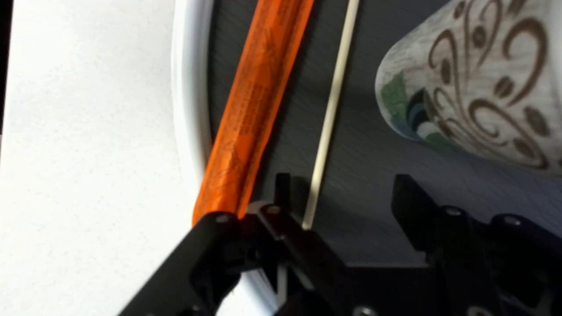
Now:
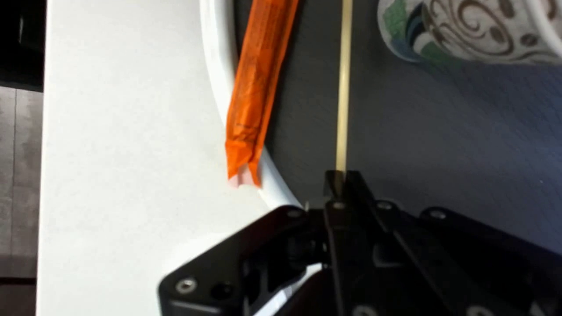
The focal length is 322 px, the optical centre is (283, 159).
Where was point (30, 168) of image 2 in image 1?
hidden
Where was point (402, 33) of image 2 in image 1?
[403, 115]
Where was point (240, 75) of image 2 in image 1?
[212, 163]
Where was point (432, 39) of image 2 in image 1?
[438, 131]
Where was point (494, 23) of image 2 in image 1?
[519, 135]
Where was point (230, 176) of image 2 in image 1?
hidden
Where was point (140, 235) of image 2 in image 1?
out of view
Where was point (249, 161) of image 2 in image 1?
hidden
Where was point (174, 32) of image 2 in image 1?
[144, 109]
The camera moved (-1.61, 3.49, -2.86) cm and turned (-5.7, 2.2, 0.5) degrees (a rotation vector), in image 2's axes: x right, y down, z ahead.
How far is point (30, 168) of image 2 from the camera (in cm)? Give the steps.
Same point in image 1: hidden, so can't triangulate
Depth by eye ≈ 96.5 cm
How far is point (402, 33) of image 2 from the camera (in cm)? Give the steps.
Same point in image 1: (403, 115)
Lens distortion: small
With the camera's turn undone = (403, 115) rotated by (5.7, -2.2, -0.5) degrees = (391, 82)
Disparity in y = 82 - 33 = 49 px
Pixels from centre = 82 - 159 = -77 px
Depth = (focal length * move down - pixels from centre * move ahead) / disparity = (322 * 3.49 - (-77) * (-2.86)) / 49 = (1123.78 - 220.22) / 49 = 903.56 / 49 = 18.4 cm
